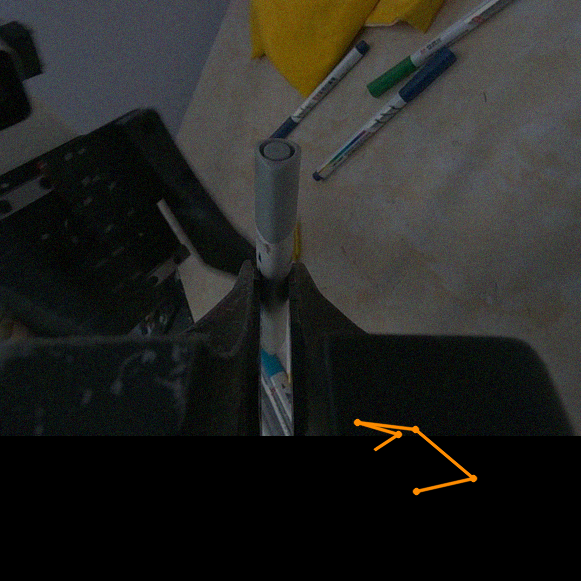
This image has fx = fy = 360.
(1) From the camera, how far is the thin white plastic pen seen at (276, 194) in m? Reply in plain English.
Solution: Roughly 0.094 metres.
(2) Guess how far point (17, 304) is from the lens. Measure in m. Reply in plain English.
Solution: Looks like 0.138 metres.
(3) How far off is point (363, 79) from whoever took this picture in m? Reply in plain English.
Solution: The depth is 0.306 metres.
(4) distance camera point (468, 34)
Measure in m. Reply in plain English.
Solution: Depth: 0.233 metres.
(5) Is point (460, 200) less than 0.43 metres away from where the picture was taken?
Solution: yes
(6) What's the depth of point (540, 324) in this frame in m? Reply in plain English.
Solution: The depth is 0.167 metres.
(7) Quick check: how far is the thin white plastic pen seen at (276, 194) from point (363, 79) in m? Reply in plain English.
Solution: About 0.250 metres apart.
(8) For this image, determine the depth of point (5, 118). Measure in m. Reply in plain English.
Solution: 0.159 metres or so.
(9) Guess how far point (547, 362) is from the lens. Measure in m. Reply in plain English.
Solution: The camera is 0.162 metres from point (547, 362).
